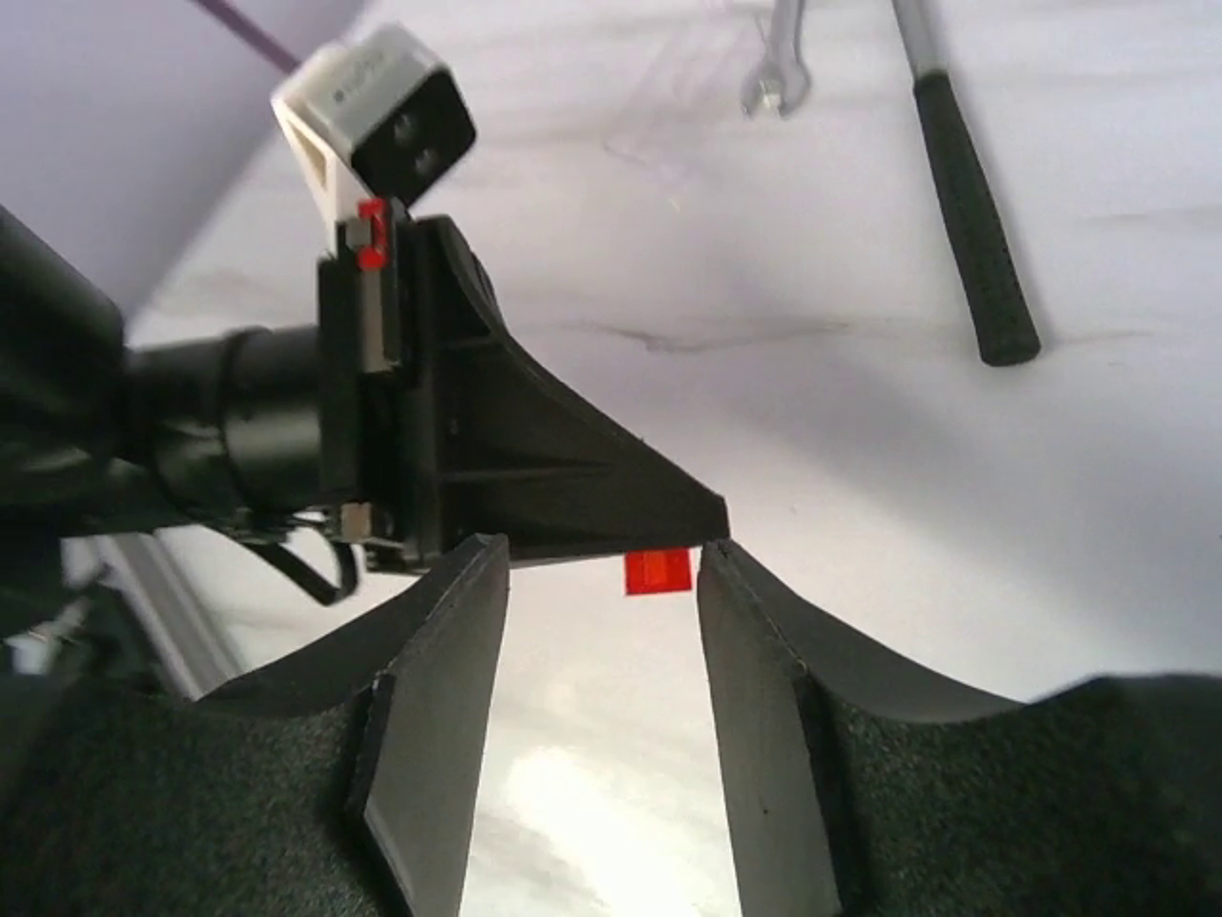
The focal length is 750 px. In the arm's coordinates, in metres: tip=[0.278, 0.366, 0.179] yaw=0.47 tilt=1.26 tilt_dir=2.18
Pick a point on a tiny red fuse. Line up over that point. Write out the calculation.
Tiny red fuse: pixel (652, 572)
Going straight down, the gripper lands at: (780, 644)
Error right in the picture ~ -0.011 m
Error up in the picture ~ 0.009 m
Picture right, in the arm's axes = (cos(yaw), sin(yaw)) = (cos(0.47), sin(0.47)) = (0.892, 0.453)
Picture up, in the arm's axes = (-sin(yaw), cos(yaw)) = (-0.453, 0.892)
Move = error right * picture right + error up * picture up = -0.011 * (0.892, 0.453) + 0.009 * (-0.453, 0.892) = (-0.014, 0.003) m
New position = tip + move = (0.278, 0.366) + (-0.014, 0.003) = (0.264, 0.369) m
Distance to move = sqrt((-0.014)**2 + 0.003**2) = 0.014 m
Lined up before the move (within 0.02 m)? 0.014 < 0.02, so yes
